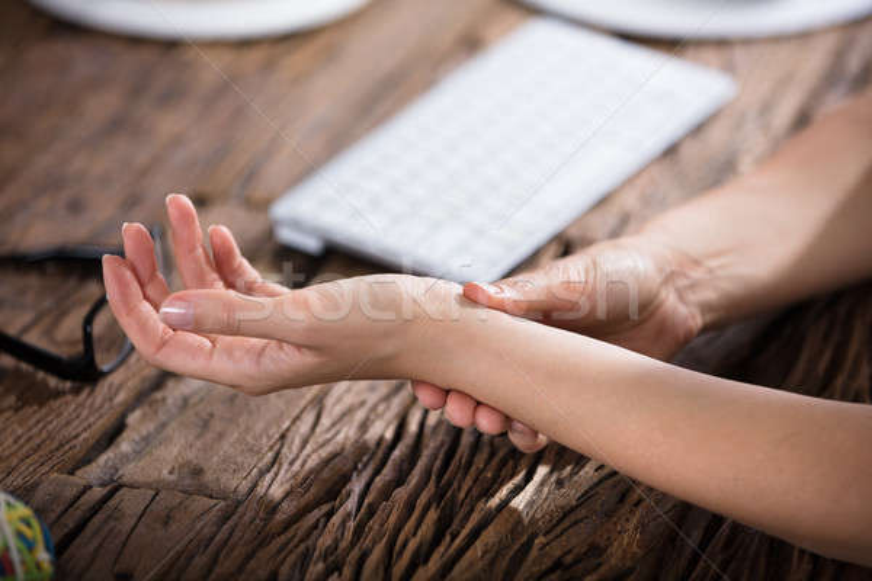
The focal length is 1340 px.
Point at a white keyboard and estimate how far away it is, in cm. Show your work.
Pixel: (502, 153)
Endpoints: (279, 240), (724, 74)
Apparent size = √((724 - 279)² + (240 - 74)²) = 475 px
Real size ≈ 24.0 cm
Distance = focal length · real size / apparent size = 1340 · 24.0 / 475 = 67.7 cm
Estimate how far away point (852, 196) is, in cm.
63.1
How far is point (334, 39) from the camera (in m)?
0.823
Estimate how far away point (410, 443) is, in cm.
54.3
